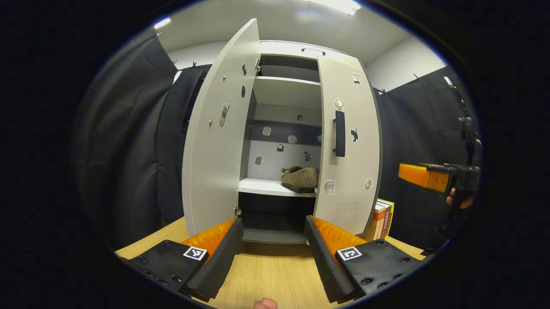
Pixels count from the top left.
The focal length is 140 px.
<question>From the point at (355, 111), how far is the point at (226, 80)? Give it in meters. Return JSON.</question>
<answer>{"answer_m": 0.413}</answer>
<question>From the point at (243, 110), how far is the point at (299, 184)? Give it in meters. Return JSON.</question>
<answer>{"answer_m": 0.292}</answer>
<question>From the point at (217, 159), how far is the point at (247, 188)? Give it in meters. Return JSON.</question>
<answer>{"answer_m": 0.216}</answer>
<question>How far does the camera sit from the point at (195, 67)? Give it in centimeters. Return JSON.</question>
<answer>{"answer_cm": 84.3}</answer>
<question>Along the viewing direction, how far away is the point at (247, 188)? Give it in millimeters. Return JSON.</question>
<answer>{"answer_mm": 420}</answer>
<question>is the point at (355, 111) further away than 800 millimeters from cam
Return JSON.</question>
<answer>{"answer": false}</answer>
